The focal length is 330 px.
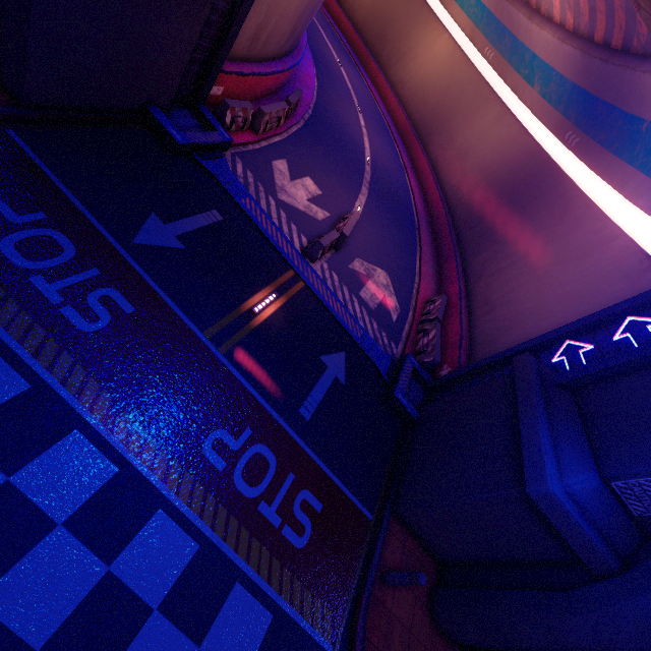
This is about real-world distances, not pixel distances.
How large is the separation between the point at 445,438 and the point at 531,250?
37.8ft

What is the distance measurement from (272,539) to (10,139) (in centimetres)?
938

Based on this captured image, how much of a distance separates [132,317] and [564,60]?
2581cm

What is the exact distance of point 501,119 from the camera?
2397cm

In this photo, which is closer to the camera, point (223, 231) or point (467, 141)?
point (223, 231)

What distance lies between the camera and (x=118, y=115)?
331 inches

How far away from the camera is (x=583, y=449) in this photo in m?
6.52

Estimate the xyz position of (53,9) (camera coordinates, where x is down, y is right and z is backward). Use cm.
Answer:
(-561, -483, -578)

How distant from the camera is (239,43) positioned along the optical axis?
36.7 ft

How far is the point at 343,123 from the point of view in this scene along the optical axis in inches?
856

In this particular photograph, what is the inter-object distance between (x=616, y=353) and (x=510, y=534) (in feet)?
15.7

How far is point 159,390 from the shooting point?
6129 millimetres

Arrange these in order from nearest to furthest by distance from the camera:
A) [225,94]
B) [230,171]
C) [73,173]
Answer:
[73,173] → [230,171] → [225,94]

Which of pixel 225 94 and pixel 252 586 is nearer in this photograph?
pixel 252 586

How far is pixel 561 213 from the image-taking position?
15742 millimetres

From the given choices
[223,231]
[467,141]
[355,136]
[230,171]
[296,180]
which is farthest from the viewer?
[467,141]

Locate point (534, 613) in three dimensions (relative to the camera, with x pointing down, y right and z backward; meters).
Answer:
(5.55, 4.03, -6.27)

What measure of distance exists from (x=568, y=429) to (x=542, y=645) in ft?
13.5

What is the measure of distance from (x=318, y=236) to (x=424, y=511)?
31.8 feet

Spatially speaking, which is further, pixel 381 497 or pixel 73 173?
pixel 381 497

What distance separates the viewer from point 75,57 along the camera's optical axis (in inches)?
263

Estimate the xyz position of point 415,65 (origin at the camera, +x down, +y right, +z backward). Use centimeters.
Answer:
(-2572, 891, -3222)

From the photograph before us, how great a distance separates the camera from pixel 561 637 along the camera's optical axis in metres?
5.92
